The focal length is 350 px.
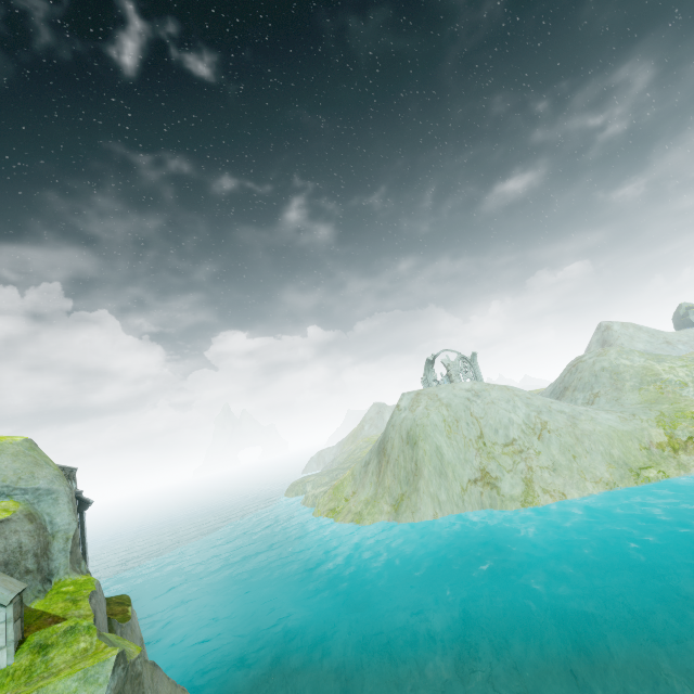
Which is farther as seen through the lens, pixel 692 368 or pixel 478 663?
pixel 692 368

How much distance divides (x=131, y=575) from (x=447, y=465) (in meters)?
39.4

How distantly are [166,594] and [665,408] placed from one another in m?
40.7

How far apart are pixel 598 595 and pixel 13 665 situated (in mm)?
19942

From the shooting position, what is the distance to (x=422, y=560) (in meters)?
21.4

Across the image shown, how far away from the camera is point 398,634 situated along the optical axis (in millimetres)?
17469

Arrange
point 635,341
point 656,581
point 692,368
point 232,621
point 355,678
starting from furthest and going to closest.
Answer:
point 635,341
point 692,368
point 232,621
point 355,678
point 656,581

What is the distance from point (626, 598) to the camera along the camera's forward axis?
14.9 m

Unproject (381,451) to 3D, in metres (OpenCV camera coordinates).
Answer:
(2.97, 9.09, 30.14)

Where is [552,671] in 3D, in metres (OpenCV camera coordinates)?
(8.49, 13.42, 14.34)

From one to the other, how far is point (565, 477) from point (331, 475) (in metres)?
34.7

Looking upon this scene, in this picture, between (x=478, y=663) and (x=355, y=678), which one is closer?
(x=478, y=663)

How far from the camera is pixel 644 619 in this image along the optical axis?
14.2m

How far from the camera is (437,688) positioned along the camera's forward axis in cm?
1543

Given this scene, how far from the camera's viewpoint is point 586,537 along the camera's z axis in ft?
58.4

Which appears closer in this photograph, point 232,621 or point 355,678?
point 355,678

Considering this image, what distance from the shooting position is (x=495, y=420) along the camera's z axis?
25172 millimetres

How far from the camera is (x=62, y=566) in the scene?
10.1m

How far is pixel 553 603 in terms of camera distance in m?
15.6

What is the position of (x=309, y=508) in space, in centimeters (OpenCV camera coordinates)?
(-419, 1805, 3891)

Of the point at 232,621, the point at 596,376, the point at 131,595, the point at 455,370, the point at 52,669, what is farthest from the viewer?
the point at 455,370

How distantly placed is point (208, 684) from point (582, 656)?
1798cm

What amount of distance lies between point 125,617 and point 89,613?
540 centimetres
